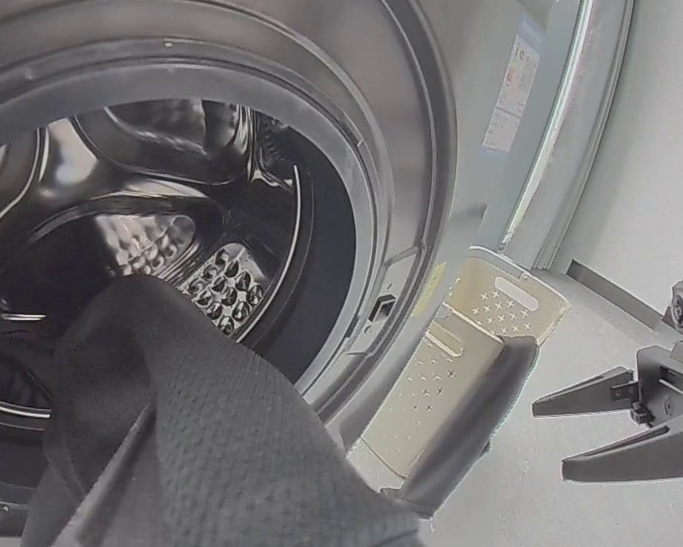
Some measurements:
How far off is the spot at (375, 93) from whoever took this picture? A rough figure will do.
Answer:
22cm, roughly.
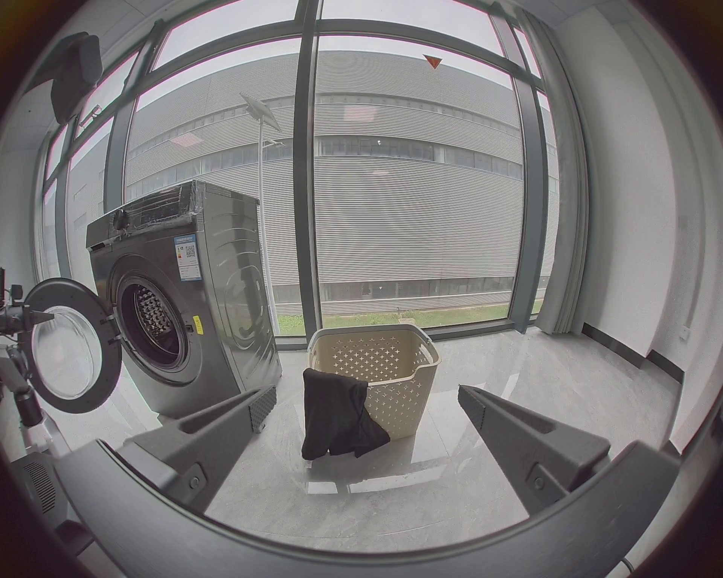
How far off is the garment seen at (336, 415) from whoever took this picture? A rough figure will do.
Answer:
45cm, roughly.
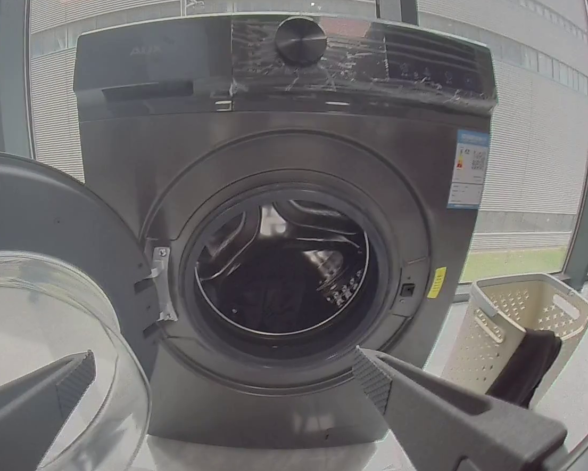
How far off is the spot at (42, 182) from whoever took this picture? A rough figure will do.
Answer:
17cm, roughly.
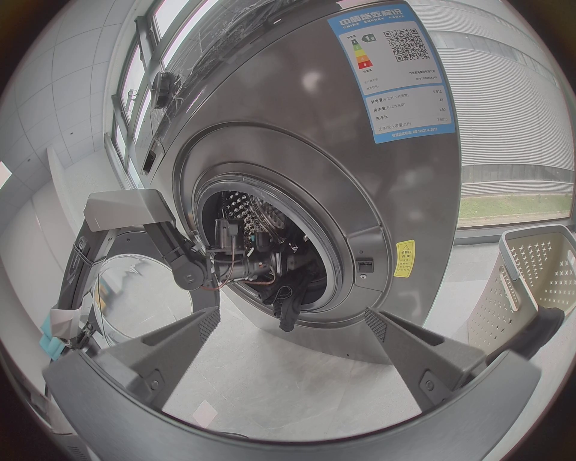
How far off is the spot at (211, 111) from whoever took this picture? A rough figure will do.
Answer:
14cm, roughly.
